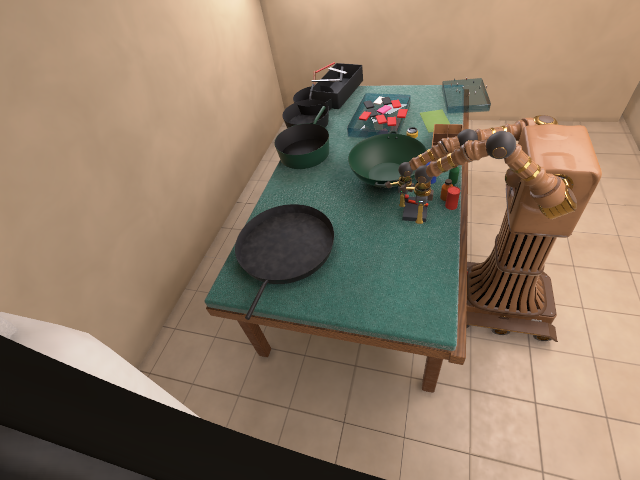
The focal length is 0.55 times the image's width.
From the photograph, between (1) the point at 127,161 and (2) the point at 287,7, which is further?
(2) the point at 287,7

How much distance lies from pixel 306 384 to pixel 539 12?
3308 mm

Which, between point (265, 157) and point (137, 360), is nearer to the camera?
point (137, 360)

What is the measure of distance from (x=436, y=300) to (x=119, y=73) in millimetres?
2030

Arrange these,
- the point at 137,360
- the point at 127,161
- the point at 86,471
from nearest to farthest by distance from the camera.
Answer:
1. the point at 86,471
2. the point at 127,161
3. the point at 137,360

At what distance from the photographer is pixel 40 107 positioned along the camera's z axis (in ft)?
5.263

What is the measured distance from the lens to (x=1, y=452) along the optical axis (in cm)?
64.2

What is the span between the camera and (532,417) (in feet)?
6.082

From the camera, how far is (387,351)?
2192 millimetres

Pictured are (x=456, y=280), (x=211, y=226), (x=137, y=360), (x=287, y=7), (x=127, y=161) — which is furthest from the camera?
(x=287, y=7)

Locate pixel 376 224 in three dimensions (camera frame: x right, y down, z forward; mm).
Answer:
(300, -82, 1915)

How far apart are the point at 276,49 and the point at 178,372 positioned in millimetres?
3114

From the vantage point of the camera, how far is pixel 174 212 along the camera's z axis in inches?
99.57

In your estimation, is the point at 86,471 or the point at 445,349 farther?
the point at 445,349

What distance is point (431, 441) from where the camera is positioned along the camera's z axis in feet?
6.057

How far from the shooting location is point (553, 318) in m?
1.994

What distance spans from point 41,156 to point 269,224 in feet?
3.575

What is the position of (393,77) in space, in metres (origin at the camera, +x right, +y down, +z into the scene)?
(0.723, -1.598, 3.552)

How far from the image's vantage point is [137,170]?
7.123 feet

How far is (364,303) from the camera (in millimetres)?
1608

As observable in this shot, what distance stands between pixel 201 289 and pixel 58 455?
2.045 meters

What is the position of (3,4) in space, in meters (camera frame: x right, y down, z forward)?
(-1.253, -0.933, 1.430)

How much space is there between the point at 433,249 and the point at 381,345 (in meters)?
0.533
